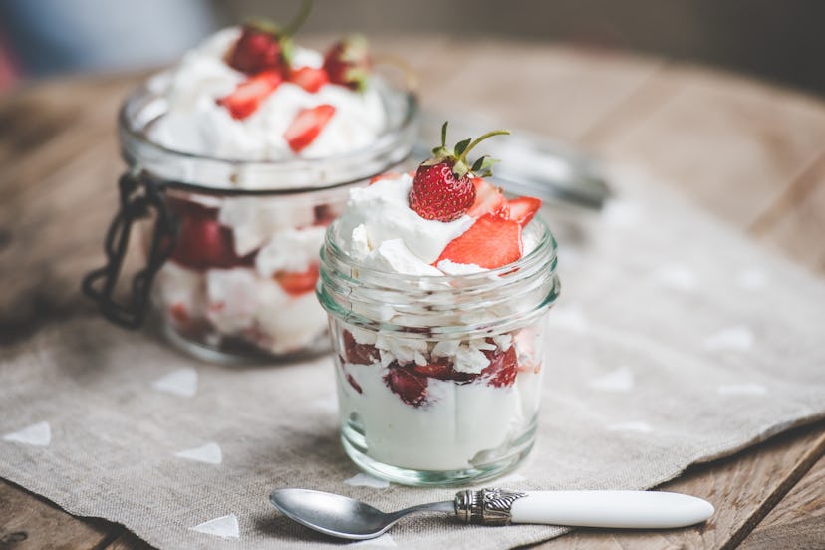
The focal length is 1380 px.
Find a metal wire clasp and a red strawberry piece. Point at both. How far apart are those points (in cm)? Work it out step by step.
Metal wire clasp: pixel (120, 244), depth ≈ 51.9 cm
Red strawberry piece: pixel (203, 239), depth ≈ 51.2 cm
Gap in the image plane ≈ 3.3 cm
Depth gap = 51.9 - 51.2 = 0.7 cm
Total distance = √(gap in the image plane² + depth gap²) = √(3.3² + 0.7²) = 3.4 cm
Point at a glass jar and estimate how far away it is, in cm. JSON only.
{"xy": [232, 235], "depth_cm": 50.8}
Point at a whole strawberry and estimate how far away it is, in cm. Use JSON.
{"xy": [448, 179], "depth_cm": 43.4}
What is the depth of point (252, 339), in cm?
52.8
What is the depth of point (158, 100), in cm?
56.1
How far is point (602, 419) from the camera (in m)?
0.486
